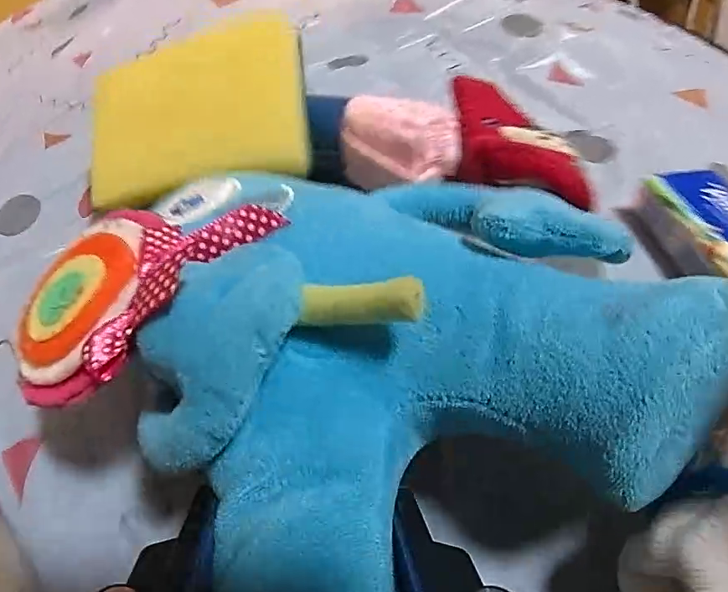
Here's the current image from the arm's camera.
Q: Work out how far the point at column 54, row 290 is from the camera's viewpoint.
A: Around 113mm
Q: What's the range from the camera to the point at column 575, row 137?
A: Around 271mm
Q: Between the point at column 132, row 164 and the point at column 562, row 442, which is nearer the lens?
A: The point at column 562, row 442
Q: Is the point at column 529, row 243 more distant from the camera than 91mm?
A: Yes
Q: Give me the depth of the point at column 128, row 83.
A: Around 202mm
